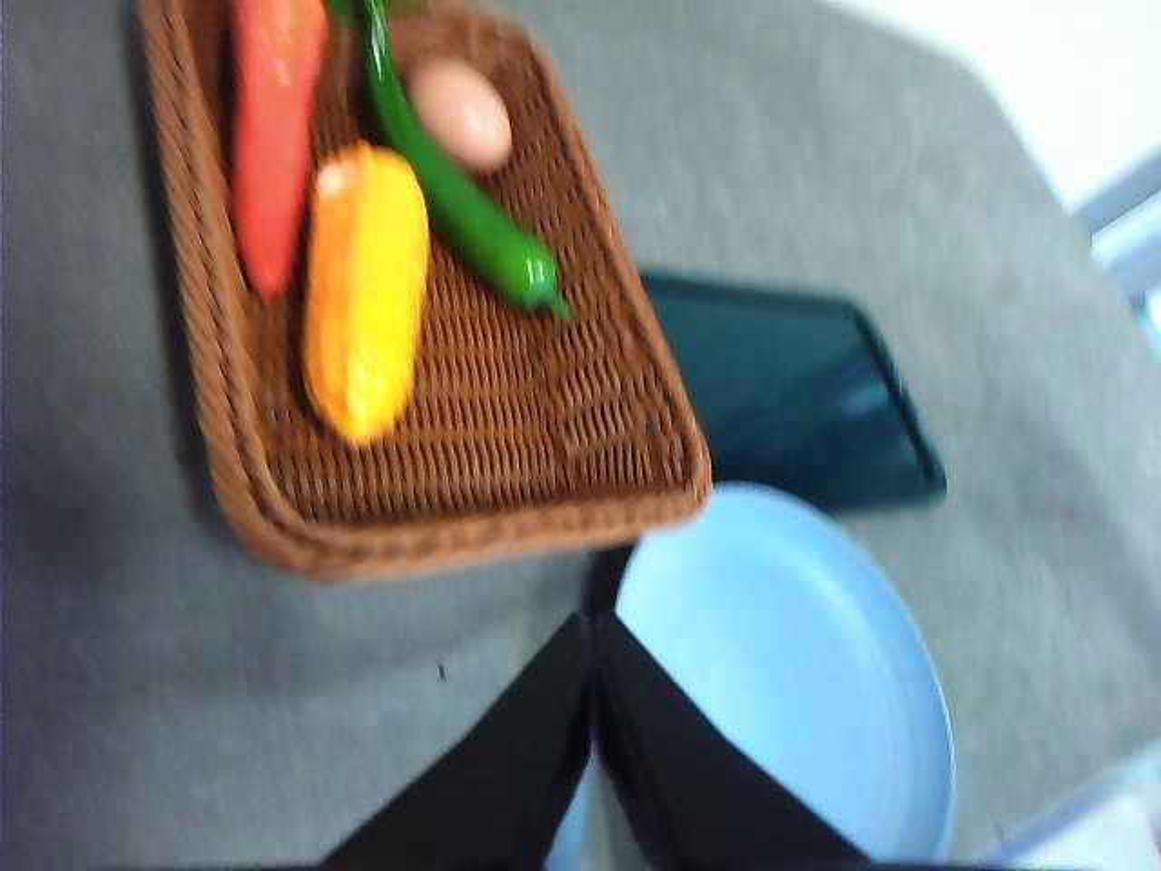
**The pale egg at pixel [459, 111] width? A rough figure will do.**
4 cm

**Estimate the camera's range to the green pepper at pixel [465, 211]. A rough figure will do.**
39 cm

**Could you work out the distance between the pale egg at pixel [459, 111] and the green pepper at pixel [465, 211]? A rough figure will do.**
6 cm

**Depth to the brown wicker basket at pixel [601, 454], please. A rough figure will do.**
37 cm

